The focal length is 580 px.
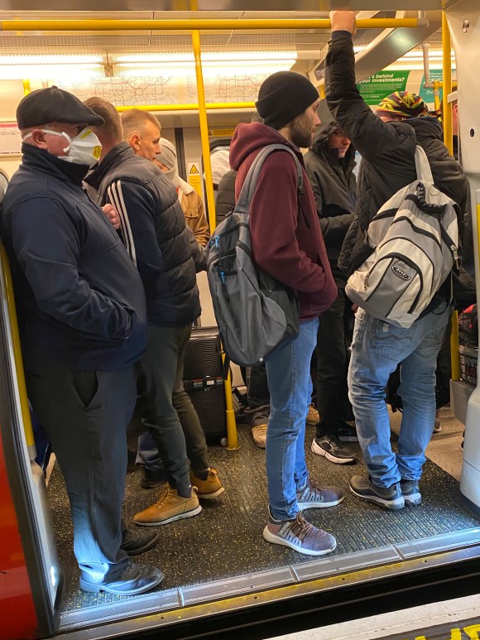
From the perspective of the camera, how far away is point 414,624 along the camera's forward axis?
75.7 inches

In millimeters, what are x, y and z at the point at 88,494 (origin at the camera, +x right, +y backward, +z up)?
(-550, -2150, -637)

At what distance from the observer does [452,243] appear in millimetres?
2449

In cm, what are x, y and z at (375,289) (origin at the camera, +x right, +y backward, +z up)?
(57, -242, 13)

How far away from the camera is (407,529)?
8.37 ft

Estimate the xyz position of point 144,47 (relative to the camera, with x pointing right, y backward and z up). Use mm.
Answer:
(-762, -4684, 2176)

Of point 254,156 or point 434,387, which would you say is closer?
point 254,156

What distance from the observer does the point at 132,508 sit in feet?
9.87

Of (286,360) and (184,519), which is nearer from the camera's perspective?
(286,360)

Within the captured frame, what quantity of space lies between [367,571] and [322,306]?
1055mm

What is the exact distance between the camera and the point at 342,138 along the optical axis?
11.0ft

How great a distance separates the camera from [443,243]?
8.01 ft

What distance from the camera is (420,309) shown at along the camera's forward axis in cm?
241

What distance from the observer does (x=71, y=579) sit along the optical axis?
2.36 m

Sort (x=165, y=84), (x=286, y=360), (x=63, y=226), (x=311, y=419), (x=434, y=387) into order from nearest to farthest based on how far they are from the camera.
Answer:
(x=63, y=226), (x=286, y=360), (x=434, y=387), (x=311, y=419), (x=165, y=84)

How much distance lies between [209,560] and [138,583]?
0.32m

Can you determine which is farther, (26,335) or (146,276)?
(146,276)

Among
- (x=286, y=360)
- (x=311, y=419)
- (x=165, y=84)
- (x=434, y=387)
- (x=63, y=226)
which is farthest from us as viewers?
(x=165, y=84)

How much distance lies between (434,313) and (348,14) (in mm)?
1327

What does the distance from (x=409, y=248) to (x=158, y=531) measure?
171 centimetres

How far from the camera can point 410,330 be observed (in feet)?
8.38

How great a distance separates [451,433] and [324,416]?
0.93 m

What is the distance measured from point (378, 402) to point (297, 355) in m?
0.61
